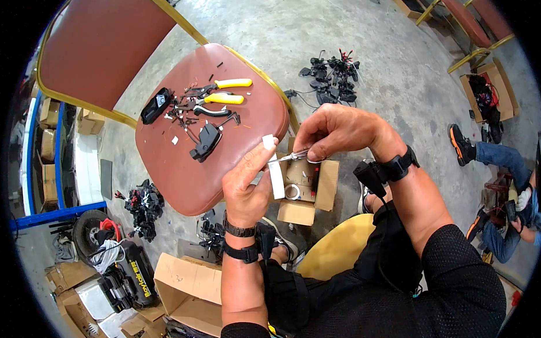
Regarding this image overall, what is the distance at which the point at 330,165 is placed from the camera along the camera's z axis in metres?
0.638

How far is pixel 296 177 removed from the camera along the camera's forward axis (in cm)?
78.0

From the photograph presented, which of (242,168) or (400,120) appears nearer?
(242,168)

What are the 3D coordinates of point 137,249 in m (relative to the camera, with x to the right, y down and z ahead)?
(-0.934, 0.549, 0.894)

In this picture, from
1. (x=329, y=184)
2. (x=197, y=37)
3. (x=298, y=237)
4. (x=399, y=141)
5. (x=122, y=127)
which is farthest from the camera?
(x=122, y=127)

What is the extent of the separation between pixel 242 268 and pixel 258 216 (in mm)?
111

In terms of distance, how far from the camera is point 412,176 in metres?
0.213

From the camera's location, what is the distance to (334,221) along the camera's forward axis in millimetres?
773

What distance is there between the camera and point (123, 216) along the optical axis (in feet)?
3.481

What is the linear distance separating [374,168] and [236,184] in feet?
0.718

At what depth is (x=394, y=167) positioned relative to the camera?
0.226 m

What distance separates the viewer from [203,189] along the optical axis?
1.244 ft

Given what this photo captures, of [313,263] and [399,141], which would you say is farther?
[313,263]

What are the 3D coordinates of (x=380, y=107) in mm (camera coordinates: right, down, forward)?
(532, -305, 715)

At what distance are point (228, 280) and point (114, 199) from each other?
1.529m

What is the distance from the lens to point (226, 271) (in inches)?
11.38

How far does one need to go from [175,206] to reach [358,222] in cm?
54.3

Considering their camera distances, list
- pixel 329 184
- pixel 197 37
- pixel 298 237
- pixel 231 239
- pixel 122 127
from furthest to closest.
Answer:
1. pixel 122 127
2. pixel 298 237
3. pixel 329 184
4. pixel 197 37
5. pixel 231 239

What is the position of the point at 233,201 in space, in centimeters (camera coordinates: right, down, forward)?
(-5.4, 4.6, 25.1)

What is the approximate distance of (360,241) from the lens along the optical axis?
46.5cm

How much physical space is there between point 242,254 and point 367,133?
278 millimetres

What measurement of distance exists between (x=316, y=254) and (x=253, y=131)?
434mm

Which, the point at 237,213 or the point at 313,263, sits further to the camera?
the point at 313,263
